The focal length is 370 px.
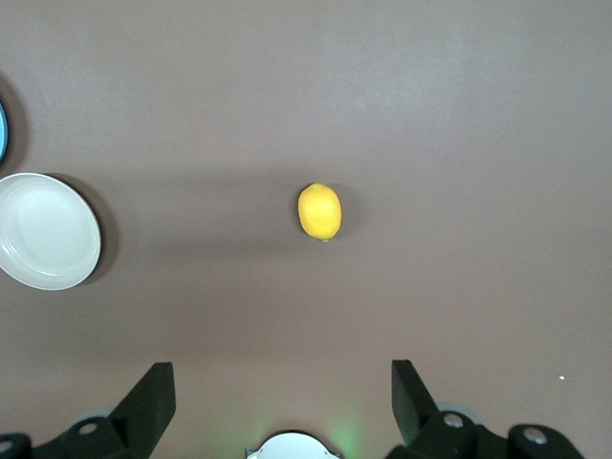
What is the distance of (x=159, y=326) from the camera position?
25.90 inches

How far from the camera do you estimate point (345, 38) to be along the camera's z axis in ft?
1.678

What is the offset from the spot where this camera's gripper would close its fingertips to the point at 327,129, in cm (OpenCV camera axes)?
(3.9, -21.0, 38.4)

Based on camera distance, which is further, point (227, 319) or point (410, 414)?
point (227, 319)

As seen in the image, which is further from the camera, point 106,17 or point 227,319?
point 227,319

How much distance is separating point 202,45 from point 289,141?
0.595 ft

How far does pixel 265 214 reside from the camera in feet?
1.938

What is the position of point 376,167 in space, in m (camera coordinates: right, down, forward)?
(0.103, -0.096, 0.560)

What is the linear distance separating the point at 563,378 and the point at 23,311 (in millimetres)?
971

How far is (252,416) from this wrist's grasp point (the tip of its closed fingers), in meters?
0.620

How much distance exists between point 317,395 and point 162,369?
0.599 metres

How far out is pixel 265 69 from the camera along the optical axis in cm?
52.9

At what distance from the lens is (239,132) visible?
0.557m

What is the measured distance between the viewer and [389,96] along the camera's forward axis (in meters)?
0.530

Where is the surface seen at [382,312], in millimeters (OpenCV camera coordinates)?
(124, 137, 625)

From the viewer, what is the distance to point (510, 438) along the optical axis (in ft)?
0.321

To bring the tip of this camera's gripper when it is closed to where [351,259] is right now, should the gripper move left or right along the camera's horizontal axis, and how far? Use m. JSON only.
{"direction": "right", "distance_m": 0.081}

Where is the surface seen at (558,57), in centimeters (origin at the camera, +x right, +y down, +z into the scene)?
(34.3, -23.7, 50.2)

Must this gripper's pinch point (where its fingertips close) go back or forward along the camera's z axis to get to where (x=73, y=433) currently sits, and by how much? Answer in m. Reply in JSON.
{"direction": "back", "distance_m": 0.063}

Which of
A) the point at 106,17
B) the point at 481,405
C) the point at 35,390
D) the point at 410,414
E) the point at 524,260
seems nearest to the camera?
the point at 410,414

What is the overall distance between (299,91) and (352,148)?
4.45 inches

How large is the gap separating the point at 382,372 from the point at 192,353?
34.4 cm

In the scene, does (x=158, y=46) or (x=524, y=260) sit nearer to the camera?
(x=158, y=46)

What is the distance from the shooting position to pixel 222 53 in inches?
20.69

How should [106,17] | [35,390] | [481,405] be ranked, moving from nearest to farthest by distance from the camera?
[106,17] < [481,405] < [35,390]

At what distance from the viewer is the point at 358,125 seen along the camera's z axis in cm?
54.4

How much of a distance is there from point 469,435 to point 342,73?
51.0 cm
